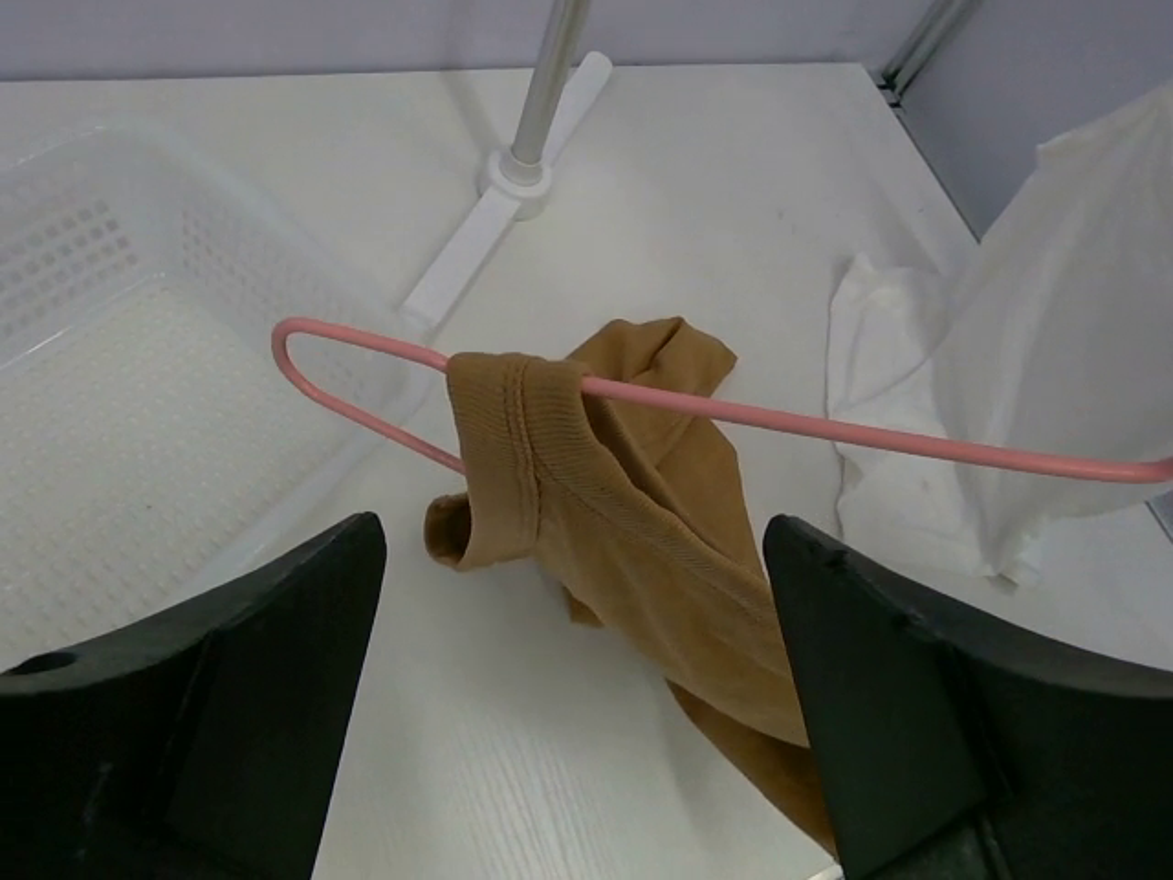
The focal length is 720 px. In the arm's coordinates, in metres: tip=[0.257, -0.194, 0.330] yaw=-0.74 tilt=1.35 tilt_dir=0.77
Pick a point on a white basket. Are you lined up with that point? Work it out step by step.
White basket: pixel (160, 450)
Spot straight below the gripper: (442, 715)
Offset right in the picture ~ -0.189 m
Offset up in the picture ~ 0.147 m
Picture right, in the arm's axes = (cos(yaw), sin(yaw)) = (cos(-0.74), sin(-0.74)) = (0.738, -0.674)
Picture up, in the arm's axes = (-sin(yaw), cos(yaw)) = (0.674, 0.738)
Move = offset right * picture right + offset up * picture up = -0.189 * (0.738, -0.674) + 0.147 * (0.674, 0.738) = (-0.040, 0.236) m
New position = tip + move = (0.257, -0.194) + (-0.040, 0.236) = (0.217, 0.042) m
Distance to move = sqrt((-0.040)**2 + 0.236**2) = 0.239 m
Lined up (within 0.02 m)? 0.239 >= 0.02, so no
